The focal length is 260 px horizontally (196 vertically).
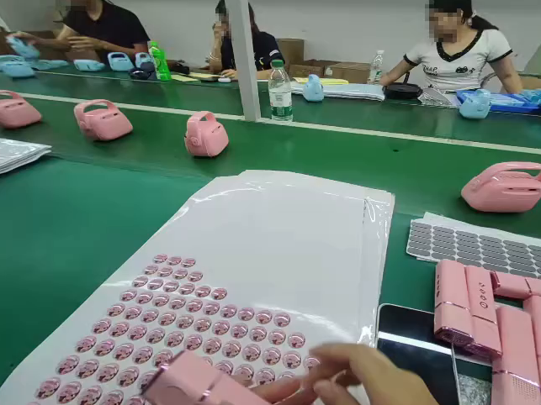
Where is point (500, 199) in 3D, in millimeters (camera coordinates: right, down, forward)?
(383, -5, 380)

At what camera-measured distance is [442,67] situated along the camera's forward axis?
3.696ft

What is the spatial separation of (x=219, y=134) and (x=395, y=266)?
515 millimetres

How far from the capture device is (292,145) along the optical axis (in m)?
0.86

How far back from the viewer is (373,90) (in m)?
1.02

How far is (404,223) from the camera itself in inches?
15.87

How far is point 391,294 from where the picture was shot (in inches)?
13.02

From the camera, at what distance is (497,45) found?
98.0 centimetres

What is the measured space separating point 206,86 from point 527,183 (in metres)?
1.39

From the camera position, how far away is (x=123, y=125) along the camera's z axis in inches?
29.67

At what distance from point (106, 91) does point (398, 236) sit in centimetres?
200.5

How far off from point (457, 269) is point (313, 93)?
0.91 meters

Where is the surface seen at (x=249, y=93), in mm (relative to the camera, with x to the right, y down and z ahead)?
(-58, -422, 748)

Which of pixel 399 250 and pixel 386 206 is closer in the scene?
pixel 399 250

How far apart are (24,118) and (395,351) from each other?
113.3cm

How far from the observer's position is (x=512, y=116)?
89.4cm

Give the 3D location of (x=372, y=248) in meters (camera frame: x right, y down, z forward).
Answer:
(0.146, 0.086, 0.362)

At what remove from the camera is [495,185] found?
1.225 feet

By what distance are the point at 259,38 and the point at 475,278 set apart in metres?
1.64
